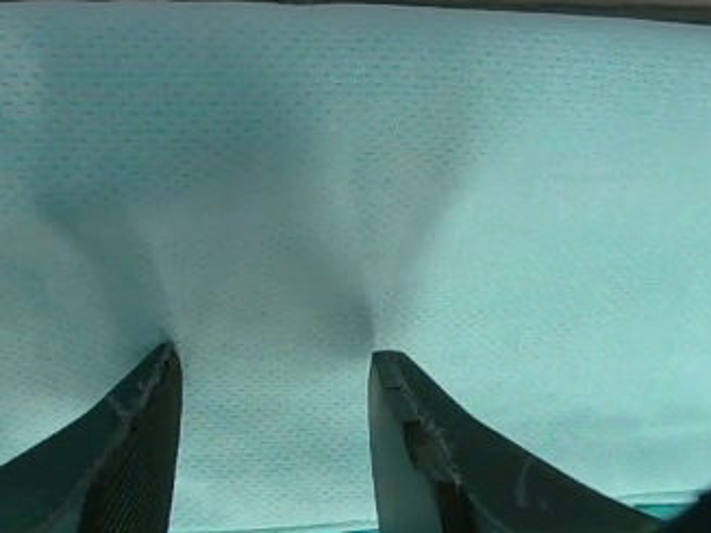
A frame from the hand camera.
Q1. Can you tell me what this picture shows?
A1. Two dark gripper fingers reach in from the bottom of the view over a pale teal, finely dimpled sheet of fabric-like material.

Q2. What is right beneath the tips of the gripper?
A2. A light blue-green, fabric-like sheet is under the gripper tips.

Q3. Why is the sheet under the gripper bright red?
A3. It isn't red; it's pale blue-green.

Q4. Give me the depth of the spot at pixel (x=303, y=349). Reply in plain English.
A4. Along the camera's viewing axis, the spot at pixel (x=303, y=349) is 148 mm out.

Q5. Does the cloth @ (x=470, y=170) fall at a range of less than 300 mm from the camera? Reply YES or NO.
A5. YES

